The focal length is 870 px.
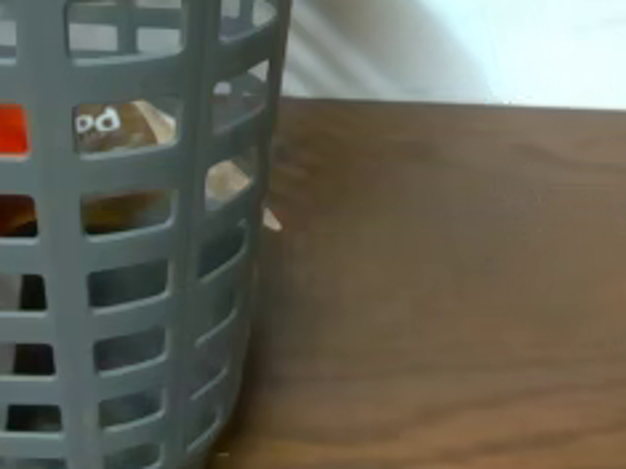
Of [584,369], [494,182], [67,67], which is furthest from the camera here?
[494,182]

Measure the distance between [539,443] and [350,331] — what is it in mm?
100

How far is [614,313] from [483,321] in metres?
0.067

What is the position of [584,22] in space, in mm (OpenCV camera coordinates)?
(190, -148, 602)

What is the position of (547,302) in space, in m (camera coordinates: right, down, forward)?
(0.116, 0.033, 0.428)

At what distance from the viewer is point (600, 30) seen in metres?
0.606

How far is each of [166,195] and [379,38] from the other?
0.416 meters

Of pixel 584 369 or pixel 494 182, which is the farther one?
pixel 494 182

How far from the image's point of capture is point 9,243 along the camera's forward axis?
20.3 cm

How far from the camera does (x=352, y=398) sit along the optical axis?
0.364m

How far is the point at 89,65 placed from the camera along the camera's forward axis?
17.6 cm

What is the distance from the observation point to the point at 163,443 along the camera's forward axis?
0.889 feet

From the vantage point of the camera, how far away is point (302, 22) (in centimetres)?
60.0

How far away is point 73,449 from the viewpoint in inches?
9.78

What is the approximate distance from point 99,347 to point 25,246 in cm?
7.0

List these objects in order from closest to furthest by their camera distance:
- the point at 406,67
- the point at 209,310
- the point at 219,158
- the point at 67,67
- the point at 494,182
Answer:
the point at 67,67
the point at 219,158
the point at 209,310
the point at 494,182
the point at 406,67

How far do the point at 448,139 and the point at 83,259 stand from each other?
410 millimetres

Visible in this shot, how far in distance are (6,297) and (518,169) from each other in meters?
0.392

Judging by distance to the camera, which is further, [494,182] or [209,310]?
[494,182]

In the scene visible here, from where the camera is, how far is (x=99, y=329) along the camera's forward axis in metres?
0.222

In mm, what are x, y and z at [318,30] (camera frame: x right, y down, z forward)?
(4, -143, 603)

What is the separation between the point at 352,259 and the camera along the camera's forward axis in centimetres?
45.3

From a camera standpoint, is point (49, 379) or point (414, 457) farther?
point (414, 457)
